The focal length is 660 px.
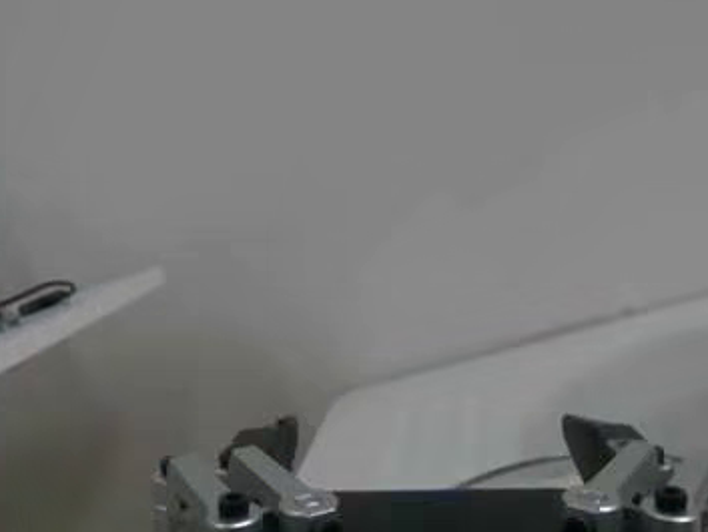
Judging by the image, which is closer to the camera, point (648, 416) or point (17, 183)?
point (648, 416)

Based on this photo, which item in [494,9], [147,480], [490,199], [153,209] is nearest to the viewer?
[494,9]

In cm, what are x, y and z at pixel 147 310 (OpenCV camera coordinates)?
(-24.4, 5.3, 80.0)

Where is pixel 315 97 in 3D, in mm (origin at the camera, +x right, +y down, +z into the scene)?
(-39, -176, 698)

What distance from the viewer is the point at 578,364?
61.5 centimetres

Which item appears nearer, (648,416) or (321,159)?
(648,416)

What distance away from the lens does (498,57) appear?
65.2 cm

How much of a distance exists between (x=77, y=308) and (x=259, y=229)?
236 mm

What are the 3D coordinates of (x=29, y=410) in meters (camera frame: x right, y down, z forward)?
(-0.417, 0.186, 0.872)

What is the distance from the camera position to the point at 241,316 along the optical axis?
77.9 centimetres

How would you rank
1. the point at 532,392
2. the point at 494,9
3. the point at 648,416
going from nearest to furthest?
the point at 648,416 < the point at 532,392 < the point at 494,9

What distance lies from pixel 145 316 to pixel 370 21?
0.427m

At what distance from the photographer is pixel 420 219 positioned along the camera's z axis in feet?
2.326

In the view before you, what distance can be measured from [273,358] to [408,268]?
0.196 m

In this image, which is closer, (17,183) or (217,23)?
(217,23)

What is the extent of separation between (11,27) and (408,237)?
0.493m

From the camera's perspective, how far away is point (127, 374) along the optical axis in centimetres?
82.9

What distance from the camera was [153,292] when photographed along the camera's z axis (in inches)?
31.20

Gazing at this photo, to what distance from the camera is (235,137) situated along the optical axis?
72.6cm

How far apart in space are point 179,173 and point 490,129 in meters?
0.345

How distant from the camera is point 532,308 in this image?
2.325 feet

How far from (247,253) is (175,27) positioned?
252 mm

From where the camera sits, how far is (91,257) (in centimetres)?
79.8
